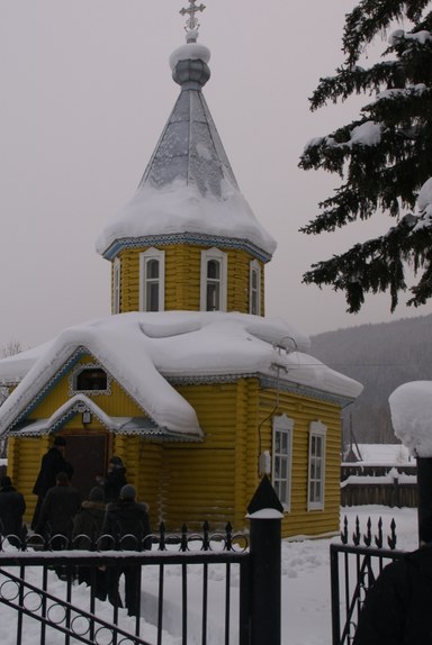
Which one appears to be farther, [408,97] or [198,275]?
[198,275]

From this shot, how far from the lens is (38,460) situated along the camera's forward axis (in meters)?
18.5

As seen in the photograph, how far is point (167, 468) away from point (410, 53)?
11.5 meters

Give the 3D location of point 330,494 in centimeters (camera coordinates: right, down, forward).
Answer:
(290, 438, 2149)

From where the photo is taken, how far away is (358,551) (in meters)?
5.27

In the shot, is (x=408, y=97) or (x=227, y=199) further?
(x=227, y=199)

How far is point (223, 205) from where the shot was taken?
21.0 meters

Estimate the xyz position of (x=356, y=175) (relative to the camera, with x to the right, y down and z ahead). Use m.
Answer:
(1.55, -1.62, 9.18)

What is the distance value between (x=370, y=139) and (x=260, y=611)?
5.71 m

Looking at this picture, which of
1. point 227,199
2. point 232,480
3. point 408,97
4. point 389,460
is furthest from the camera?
point 389,460

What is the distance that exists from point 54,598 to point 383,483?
29.5 m

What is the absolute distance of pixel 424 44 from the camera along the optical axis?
333 inches

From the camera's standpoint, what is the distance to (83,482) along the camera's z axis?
17.7 m

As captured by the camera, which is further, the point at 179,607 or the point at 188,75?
the point at 188,75

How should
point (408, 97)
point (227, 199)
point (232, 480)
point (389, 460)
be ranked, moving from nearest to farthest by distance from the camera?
point (408, 97)
point (232, 480)
point (227, 199)
point (389, 460)

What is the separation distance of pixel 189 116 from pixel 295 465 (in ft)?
32.2

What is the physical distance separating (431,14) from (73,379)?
11.2m

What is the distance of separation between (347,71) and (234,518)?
10110mm

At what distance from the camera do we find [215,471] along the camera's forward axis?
57.4 feet

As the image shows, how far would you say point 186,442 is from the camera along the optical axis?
17636 mm

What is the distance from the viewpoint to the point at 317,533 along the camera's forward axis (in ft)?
67.0

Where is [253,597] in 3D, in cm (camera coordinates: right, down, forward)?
(22, 157, 487)

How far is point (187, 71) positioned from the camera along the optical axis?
75.5 feet
